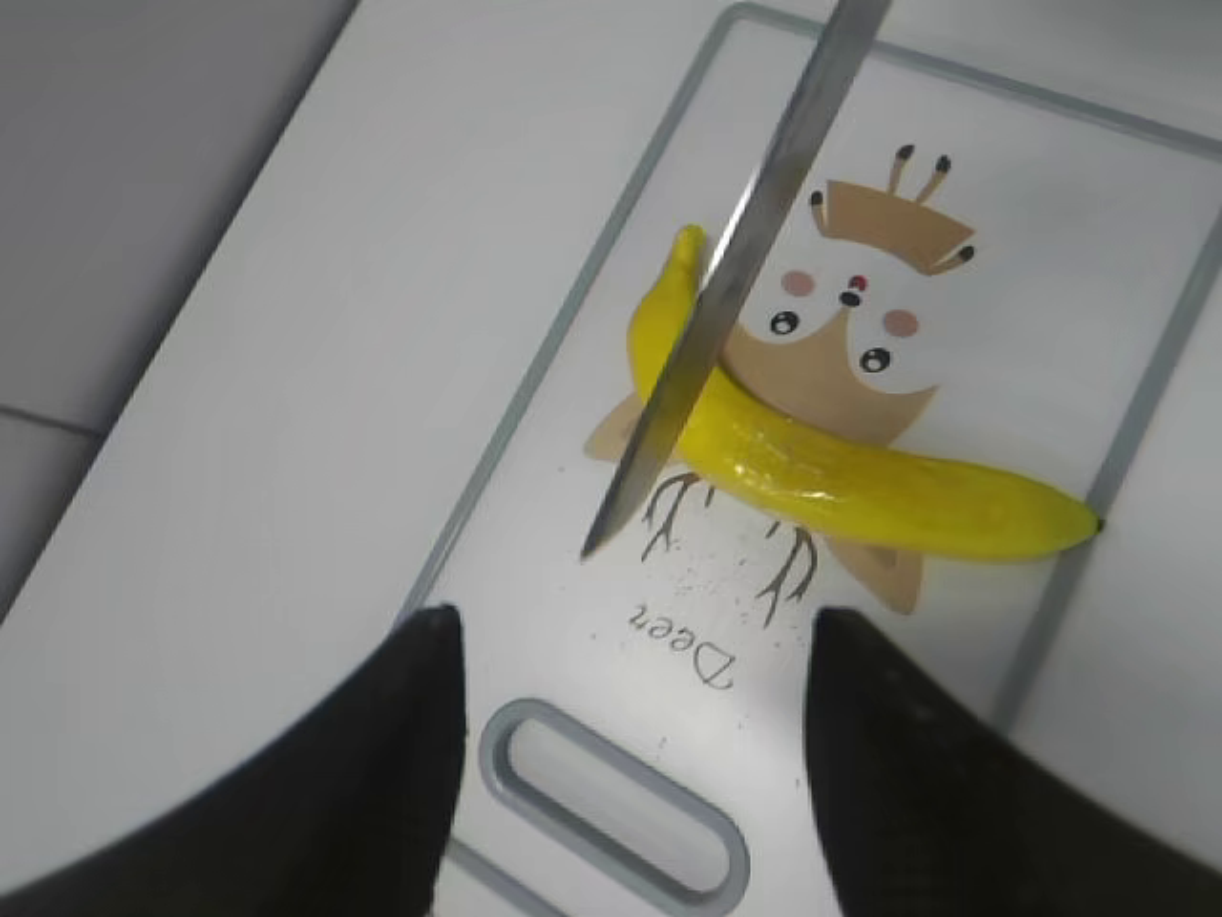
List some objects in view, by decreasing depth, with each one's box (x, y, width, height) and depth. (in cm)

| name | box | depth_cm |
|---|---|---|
| white cutting board | [428, 13, 794, 902] | 35.7 |
| yellow banana | [628, 225, 474, 337] | 32.5 |

